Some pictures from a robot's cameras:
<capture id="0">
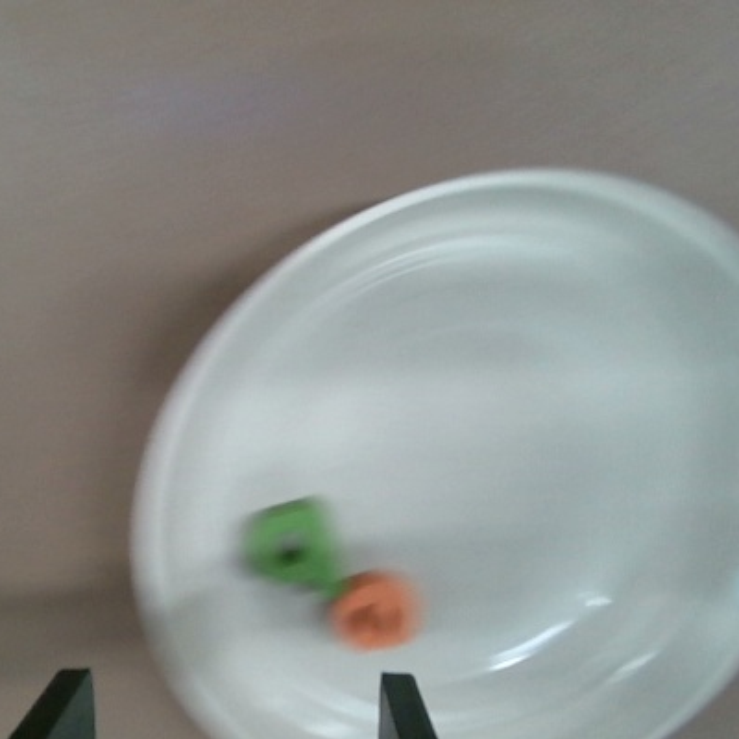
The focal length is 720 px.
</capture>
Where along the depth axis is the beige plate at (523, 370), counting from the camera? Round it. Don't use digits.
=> Twenty-one centimetres
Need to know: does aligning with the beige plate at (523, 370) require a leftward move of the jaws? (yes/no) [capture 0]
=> No
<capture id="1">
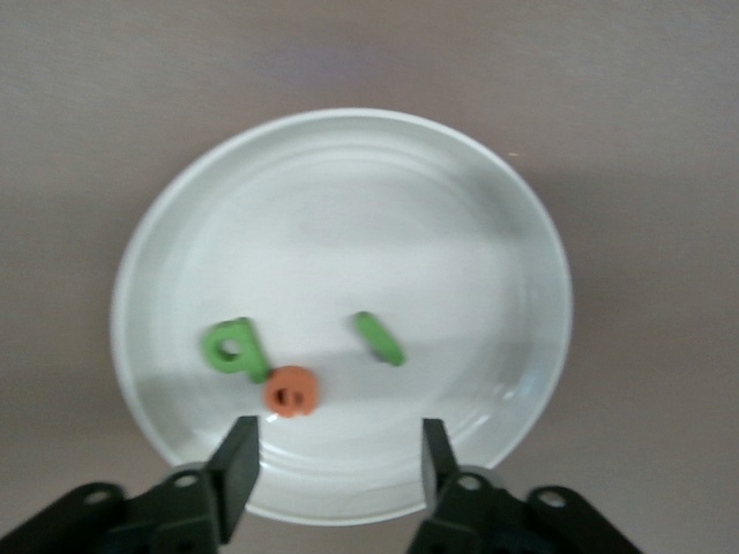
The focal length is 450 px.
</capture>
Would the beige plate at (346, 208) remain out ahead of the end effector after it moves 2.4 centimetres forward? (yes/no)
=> Yes
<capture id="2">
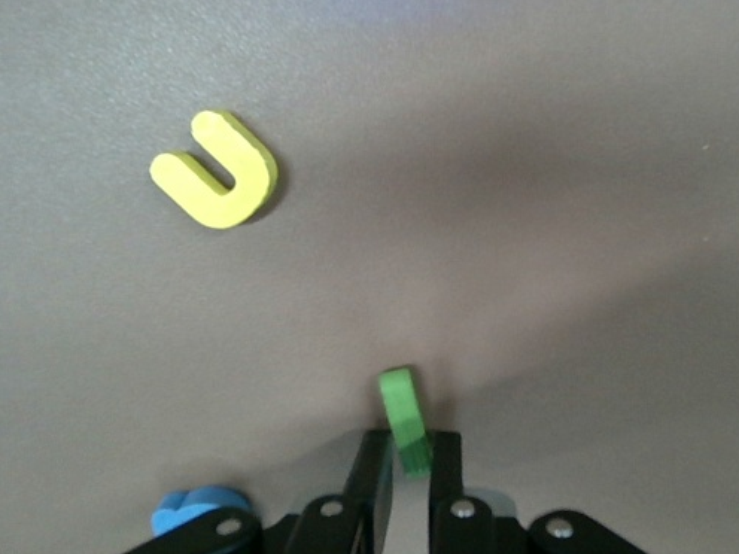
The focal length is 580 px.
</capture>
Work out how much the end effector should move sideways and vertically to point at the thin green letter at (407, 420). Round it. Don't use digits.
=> Zero centimetres to the left and two centimetres up
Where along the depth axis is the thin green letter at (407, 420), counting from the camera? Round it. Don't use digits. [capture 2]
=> Fifteen centimetres
